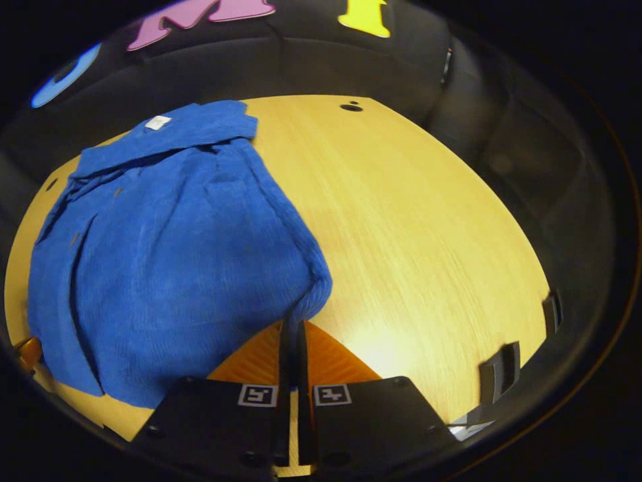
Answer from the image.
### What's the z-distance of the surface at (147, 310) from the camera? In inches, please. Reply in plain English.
In camera coordinates, the surface at (147, 310) has a depth of 4 in.

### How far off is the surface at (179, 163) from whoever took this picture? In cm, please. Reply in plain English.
In this image, the depth of the surface at (179, 163) is roughly 20 cm.

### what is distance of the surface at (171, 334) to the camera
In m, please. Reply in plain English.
The distance between the lens and the surface at (171, 334) is 0.11 m.

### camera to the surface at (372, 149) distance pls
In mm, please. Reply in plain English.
The range from the camera to the surface at (372, 149) is 295 mm.

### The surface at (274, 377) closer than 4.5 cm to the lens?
No

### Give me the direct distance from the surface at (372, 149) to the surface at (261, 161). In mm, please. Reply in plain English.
The distance separating the surface at (372, 149) and the surface at (261, 161) is roughly 172 mm.

